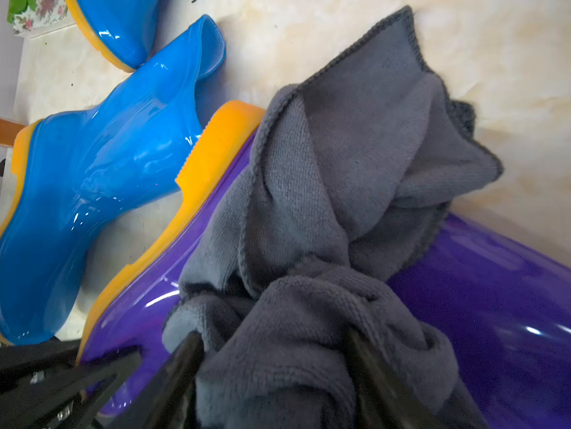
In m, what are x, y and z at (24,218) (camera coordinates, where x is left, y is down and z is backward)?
(0.284, 0.004, -0.245)

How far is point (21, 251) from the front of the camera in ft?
0.794

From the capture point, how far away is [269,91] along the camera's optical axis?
7.92 inches

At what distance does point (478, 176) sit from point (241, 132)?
0.421 feet

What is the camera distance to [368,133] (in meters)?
0.127

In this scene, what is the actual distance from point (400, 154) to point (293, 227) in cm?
6.3

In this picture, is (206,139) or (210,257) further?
(206,139)

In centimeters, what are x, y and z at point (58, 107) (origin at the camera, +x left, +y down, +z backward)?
(36.0, -15.8, -35.4)

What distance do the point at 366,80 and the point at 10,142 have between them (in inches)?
21.93

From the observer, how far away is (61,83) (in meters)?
0.356

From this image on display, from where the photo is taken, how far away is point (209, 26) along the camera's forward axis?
0.657 ft

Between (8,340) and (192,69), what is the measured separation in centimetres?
31.5

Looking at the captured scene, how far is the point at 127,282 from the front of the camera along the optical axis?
0.141 metres

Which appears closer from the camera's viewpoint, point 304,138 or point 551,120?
point 304,138

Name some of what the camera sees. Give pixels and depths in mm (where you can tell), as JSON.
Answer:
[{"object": "purple boot", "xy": [514, 316]}, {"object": "blue boot", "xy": [87, 178], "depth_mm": 230}, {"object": "cloth", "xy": [329, 178], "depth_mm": 112}]

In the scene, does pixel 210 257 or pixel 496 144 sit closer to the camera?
pixel 210 257

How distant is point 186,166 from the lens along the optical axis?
5.74 inches

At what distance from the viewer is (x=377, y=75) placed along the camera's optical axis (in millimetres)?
151
